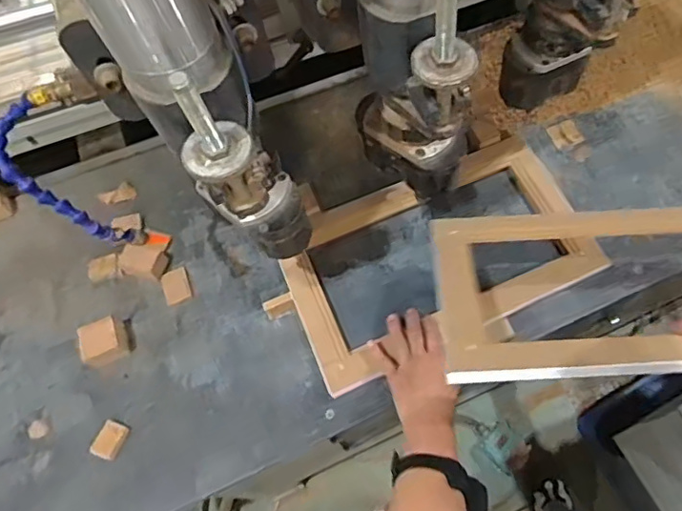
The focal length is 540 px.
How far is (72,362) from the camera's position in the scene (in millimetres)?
806

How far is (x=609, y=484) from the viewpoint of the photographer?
1214 mm

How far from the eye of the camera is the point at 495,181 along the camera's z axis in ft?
2.743

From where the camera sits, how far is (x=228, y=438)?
2.417 ft

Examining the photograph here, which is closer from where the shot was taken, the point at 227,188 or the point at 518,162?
the point at 227,188

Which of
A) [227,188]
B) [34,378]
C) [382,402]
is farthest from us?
[34,378]

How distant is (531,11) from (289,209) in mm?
379

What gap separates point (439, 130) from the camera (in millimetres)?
528

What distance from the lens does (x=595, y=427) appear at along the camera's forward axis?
1.235 m

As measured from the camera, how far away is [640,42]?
3.047 feet

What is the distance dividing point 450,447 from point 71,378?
51.9cm

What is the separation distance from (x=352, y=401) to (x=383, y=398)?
0.141ft

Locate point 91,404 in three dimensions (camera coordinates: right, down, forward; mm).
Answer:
(-322, 194, 783)

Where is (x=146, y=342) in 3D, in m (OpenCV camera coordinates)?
(-0.261, 0.118, 0.802)

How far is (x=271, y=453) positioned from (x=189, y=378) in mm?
153

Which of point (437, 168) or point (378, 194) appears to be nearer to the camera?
point (437, 168)

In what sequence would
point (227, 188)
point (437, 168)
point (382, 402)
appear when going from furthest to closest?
point (382, 402) > point (437, 168) > point (227, 188)

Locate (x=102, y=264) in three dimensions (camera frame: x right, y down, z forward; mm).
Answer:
(-342, 11, 856)

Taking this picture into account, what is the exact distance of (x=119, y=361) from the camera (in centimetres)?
79.4

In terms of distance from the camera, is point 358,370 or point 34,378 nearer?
point 358,370

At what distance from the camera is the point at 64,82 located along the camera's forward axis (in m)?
0.533

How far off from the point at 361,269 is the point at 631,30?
0.678 meters

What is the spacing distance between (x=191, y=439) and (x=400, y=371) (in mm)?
283
